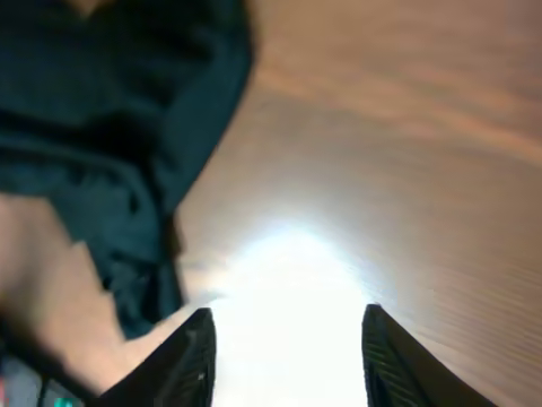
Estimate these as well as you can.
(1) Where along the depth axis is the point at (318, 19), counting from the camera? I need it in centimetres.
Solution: about 29.7cm
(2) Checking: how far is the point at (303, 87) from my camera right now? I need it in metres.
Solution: about 0.306m
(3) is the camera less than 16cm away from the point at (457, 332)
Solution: no
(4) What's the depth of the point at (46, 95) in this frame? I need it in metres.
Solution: about 0.350m
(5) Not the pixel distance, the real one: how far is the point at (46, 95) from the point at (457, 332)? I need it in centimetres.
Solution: about 41.3cm
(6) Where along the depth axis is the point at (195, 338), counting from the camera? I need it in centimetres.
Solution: about 7.7cm
